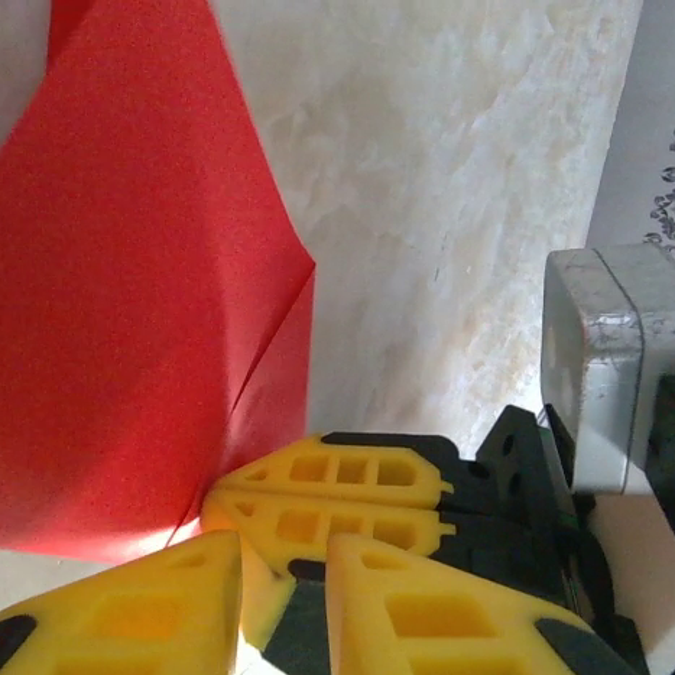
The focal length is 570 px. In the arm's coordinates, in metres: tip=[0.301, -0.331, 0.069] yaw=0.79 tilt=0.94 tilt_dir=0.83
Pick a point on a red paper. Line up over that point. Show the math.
Red paper: pixel (94, 347)
Spot straight below the gripper: (92, 453)
Gap right in the image ≈ 0.004 m
Gap up in the image ≈ 0.023 m
Image right, in the arm's axes = (cos(yaw), sin(yaw)) = (cos(0.79), sin(0.79)) = (0.704, 0.710)
Image up, in the arm's axes = (-sin(yaw), cos(yaw)) = (-0.710, 0.704)
Move = gap right × image right + gap up × image up = 0.004 × (0.704, 0.710) + 0.023 × (-0.710, 0.704) = (-0.014, 0.019) m
New position = tip + move = (0.301, -0.331) + (-0.014, 0.019) = (0.287, -0.312) m
Distance to move = √((-0.014)² + 0.019²) = 0.024 m
Lined up before moving (within 0.02 m)? 0.024 ≥ 0.02, so no
